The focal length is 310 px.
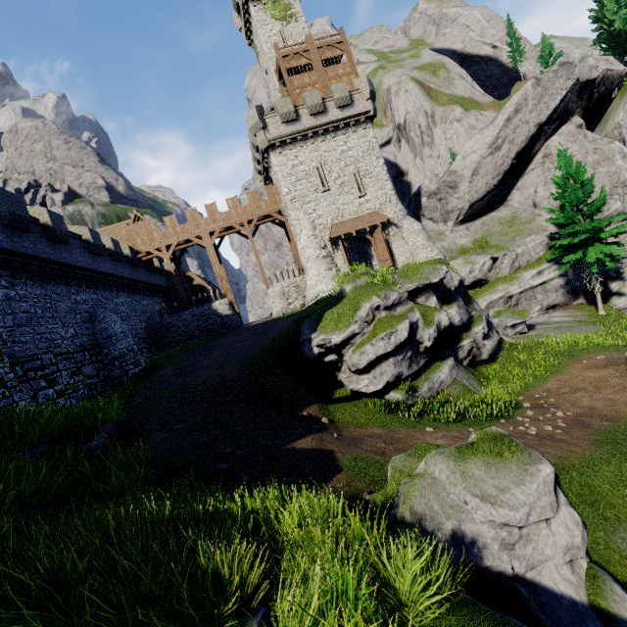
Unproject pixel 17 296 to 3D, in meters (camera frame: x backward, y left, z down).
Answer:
(-15.12, 14.29, -0.83)

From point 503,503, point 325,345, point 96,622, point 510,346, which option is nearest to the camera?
point 96,622

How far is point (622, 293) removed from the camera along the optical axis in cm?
2692

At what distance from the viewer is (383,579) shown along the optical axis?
384 cm

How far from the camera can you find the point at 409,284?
17625mm

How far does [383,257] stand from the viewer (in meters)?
28.1

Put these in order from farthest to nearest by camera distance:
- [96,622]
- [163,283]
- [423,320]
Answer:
[163,283] > [423,320] > [96,622]

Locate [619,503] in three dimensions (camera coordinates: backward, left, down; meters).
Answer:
(-7.69, -7.51, 4.65)

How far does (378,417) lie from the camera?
1345 centimetres

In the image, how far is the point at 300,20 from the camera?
101 feet

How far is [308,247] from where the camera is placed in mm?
27656

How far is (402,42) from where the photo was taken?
73250 millimetres

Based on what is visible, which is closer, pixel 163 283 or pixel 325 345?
pixel 325 345

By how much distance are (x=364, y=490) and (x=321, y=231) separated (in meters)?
23.5

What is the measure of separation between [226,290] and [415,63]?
60.8 meters

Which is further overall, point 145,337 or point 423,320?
point 145,337

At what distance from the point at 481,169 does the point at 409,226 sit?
34.3ft

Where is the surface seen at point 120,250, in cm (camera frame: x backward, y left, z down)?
(-2612, 1604, -527)

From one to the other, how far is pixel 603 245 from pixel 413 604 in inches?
1206

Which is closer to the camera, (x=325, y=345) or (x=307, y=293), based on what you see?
(x=325, y=345)

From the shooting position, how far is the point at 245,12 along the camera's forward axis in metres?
31.5

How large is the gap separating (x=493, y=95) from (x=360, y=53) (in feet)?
119

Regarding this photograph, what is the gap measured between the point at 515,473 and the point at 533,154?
1404 inches
